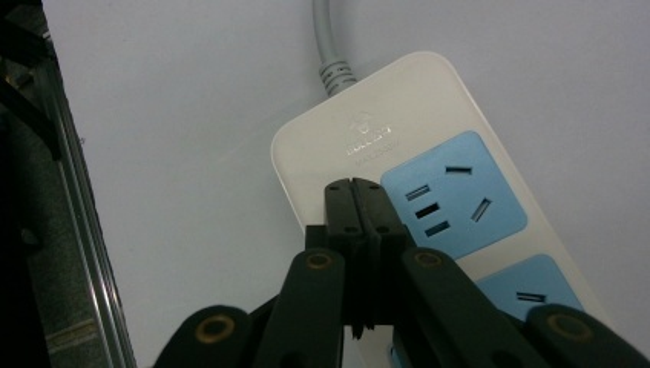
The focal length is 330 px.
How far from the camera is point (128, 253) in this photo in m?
0.166

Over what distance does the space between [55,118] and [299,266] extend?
130.9 cm

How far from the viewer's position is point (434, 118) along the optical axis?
0.108 meters

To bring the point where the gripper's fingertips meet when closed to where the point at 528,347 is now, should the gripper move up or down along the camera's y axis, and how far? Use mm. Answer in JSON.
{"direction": "down", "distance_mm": 17}

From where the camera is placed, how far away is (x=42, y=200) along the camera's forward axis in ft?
3.326

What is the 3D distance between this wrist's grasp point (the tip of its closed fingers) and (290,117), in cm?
6.0

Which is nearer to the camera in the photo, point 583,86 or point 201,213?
point 583,86

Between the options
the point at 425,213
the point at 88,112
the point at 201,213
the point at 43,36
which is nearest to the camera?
the point at 425,213

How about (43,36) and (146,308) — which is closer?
(146,308)

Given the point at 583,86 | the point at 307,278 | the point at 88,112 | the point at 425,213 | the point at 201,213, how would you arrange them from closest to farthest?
the point at 307,278 → the point at 425,213 → the point at 583,86 → the point at 201,213 → the point at 88,112

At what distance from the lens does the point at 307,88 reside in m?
0.152

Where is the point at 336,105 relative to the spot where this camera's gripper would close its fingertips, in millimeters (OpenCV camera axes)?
(-6, -35, 4)

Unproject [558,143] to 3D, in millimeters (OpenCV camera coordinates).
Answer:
(89, -16, 126)

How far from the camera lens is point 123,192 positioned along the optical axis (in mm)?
170

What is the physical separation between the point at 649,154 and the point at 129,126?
0.744 ft

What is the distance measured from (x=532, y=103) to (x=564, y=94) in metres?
0.012

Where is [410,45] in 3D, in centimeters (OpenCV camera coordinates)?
(3.6, -6.0, 14.3)

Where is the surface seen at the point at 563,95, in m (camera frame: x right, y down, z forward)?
(0.092, -0.034, 0.127)

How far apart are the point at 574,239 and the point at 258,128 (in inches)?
5.35

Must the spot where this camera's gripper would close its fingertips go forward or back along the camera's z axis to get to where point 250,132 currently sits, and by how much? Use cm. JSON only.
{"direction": "forward", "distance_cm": 4.3}

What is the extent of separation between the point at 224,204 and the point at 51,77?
1.306 metres

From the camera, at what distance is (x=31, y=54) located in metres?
1.068

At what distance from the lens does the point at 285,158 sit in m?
0.120

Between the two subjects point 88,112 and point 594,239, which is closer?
point 594,239

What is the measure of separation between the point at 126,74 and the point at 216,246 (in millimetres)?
107

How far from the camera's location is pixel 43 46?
1.089 m

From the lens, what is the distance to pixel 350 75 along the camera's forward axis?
4.97 inches
